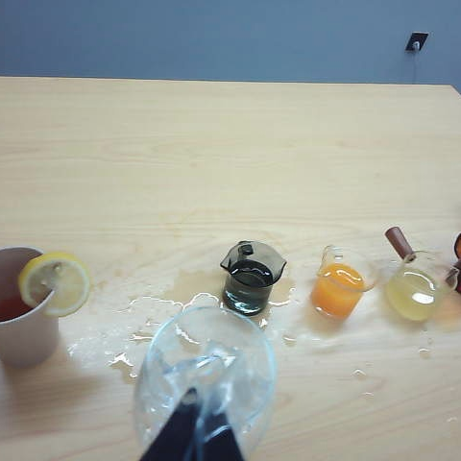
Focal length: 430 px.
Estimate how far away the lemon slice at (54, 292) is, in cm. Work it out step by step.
Physical size ≈ 5.0 cm
Edge pixels: (54, 252), (54, 315)
Size in the image = 315 − 252 = 63 px
Depth = focal length × physical size ÷ size in the image = 430 × 5.0 ÷ 63 = 34.1 cm
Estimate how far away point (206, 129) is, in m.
0.69
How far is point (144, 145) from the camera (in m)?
0.63
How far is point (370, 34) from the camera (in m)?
2.02
